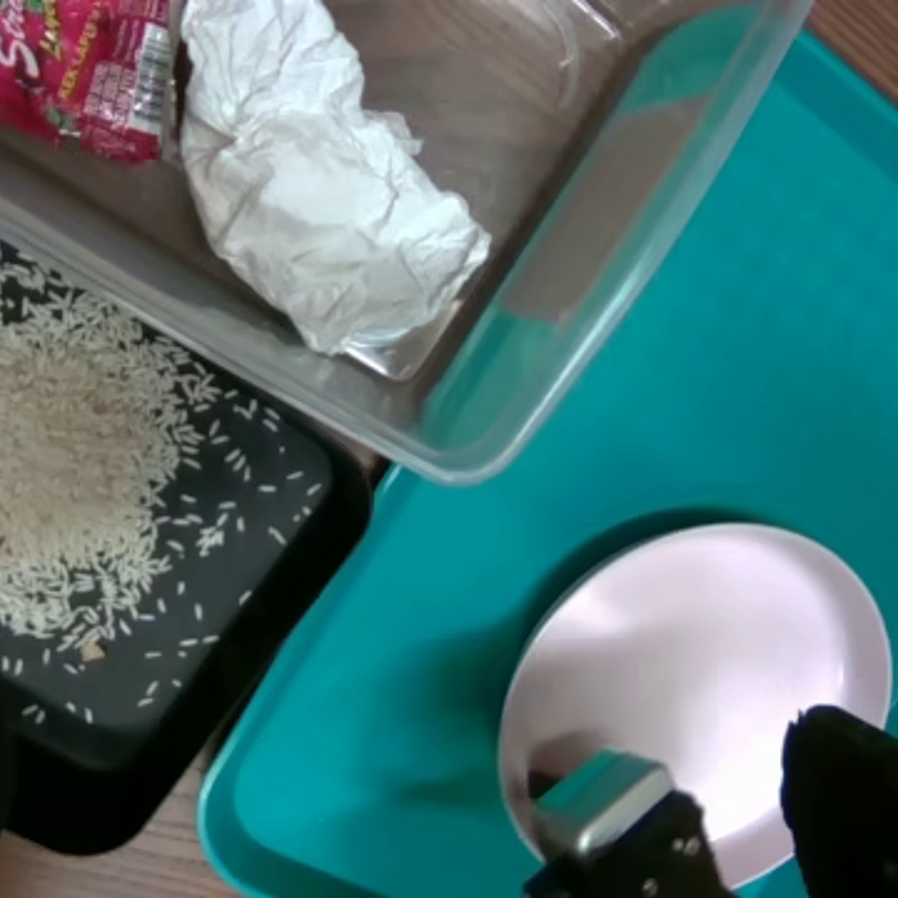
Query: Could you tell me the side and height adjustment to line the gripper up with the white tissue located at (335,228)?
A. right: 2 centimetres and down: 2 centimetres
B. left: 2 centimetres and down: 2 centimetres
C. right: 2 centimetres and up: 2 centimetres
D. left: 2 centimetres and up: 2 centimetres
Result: D. left: 2 centimetres and up: 2 centimetres
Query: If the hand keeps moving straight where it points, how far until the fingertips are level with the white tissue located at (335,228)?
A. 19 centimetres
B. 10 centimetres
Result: A. 19 centimetres
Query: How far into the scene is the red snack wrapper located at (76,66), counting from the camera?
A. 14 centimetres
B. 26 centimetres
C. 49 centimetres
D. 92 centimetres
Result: B. 26 centimetres
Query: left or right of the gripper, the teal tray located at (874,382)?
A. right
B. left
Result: A. right
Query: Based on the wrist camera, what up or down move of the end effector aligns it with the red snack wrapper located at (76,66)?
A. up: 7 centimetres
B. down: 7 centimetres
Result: A. up: 7 centimetres
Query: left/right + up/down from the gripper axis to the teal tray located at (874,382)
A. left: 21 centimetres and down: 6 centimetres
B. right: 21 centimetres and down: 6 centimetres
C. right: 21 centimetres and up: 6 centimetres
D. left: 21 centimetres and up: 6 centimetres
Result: B. right: 21 centimetres and down: 6 centimetres
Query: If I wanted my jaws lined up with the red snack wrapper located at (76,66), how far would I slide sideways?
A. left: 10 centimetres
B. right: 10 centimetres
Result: A. left: 10 centimetres
